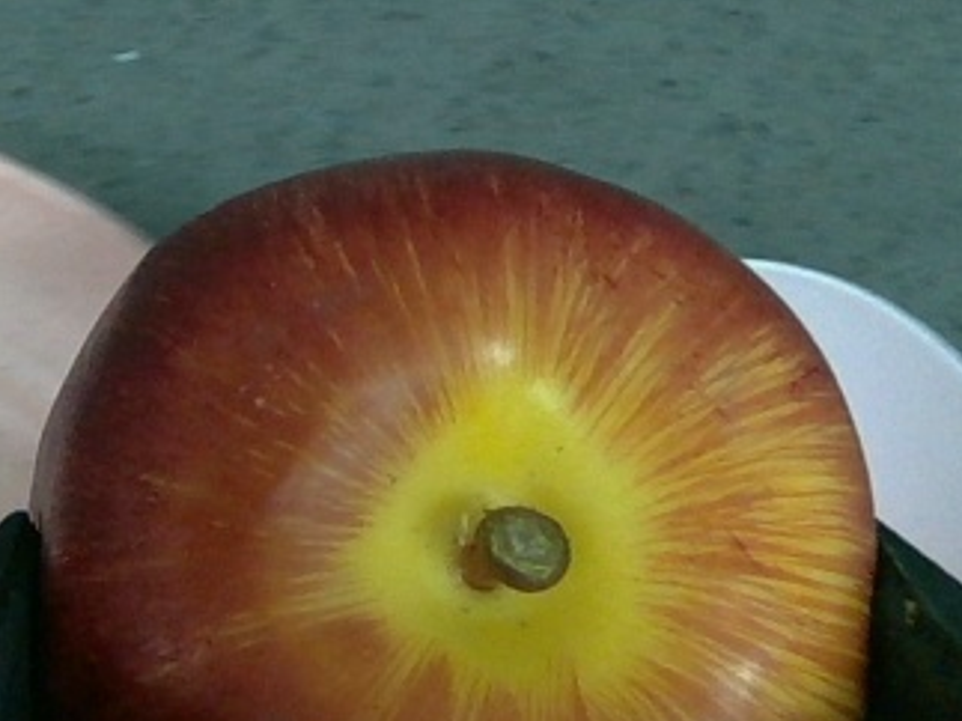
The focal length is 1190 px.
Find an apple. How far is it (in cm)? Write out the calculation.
Position in the image: (454, 507)
Edge pixels: (43, 598), (868, 598)
Size in pixels = 868 − 43 = 825 px
Actual size ≈ 6.2 cm
Depth = focal length × actual size ÷ size in pixels = 1190 × 6.2 ÷ 825 = 8.9 cm
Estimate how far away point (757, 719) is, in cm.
8.4
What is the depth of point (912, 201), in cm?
28.4
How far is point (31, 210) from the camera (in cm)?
19.3
